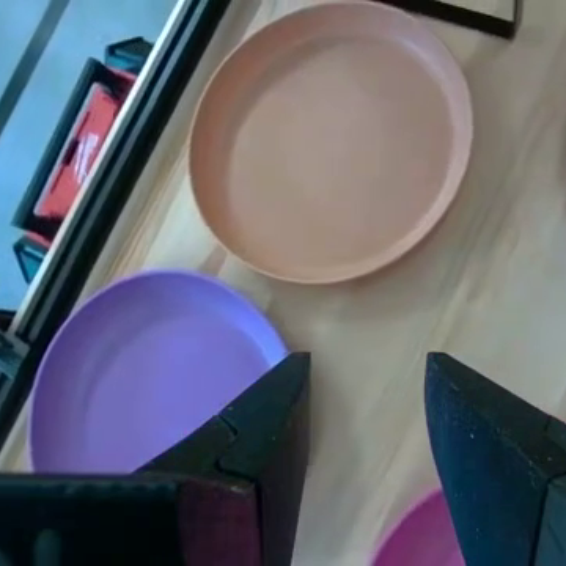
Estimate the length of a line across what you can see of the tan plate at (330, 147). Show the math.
True size ≈ 18.9 cm
Edge pixels: (210, 229), (451, 57)
Apparent size = √((451 - 210)² + (229 - 57)²) = 296 px
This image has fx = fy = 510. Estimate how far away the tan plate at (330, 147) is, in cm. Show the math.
Depth = focal length × true size / apparent size = 510 × 18.9 / 296 = 32.6 cm
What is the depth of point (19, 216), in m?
0.924
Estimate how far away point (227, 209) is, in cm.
35.1
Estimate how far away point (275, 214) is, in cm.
34.3
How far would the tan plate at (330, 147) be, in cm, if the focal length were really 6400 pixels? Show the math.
Depth = focal length × true size / apparent size = 6400 × 18.9 / 296 = 408.6 cm
